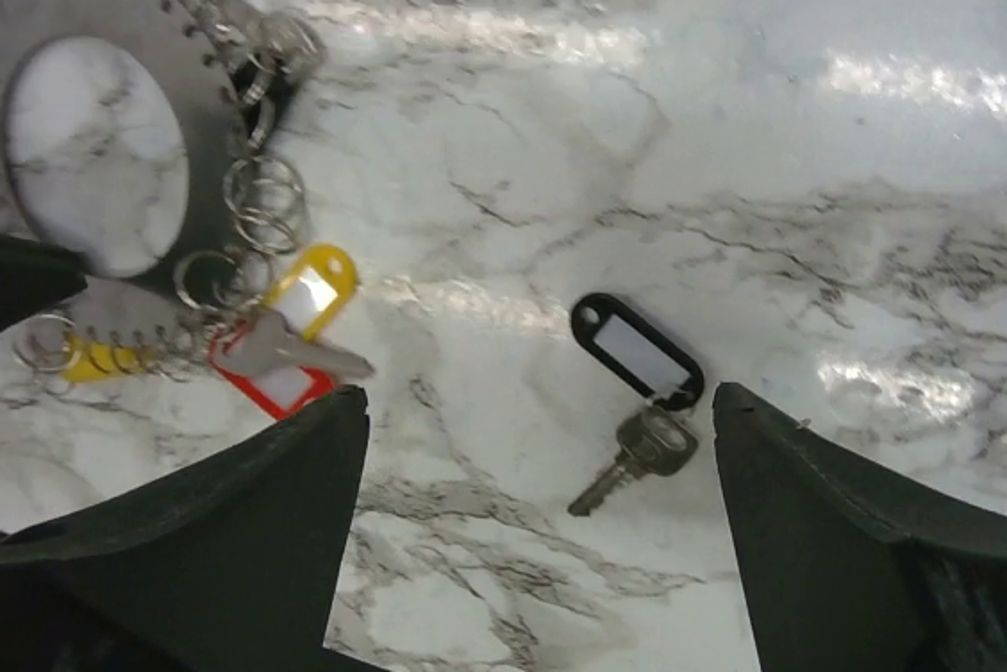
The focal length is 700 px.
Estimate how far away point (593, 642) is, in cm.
25.3
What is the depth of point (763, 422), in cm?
11.5
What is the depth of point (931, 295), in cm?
19.9
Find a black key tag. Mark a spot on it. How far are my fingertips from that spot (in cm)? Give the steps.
Where the fingertips would meet: pixel (536, 400), depth ≈ 14.9 cm
Black key tag: pixel (609, 329), depth ≈ 22.2 cm
Ahead = object depth − fingertip depth = 22.2 − 14.9 = 7.3 cm
Right of the fingertips ≈ 2.0 cm
Down from the fingertips ≈ -1.3 cm
Total distance = √(ahead² + right² + down²) = √(7.3² + 2.0² + (-1.3)²) = 7.7 cm
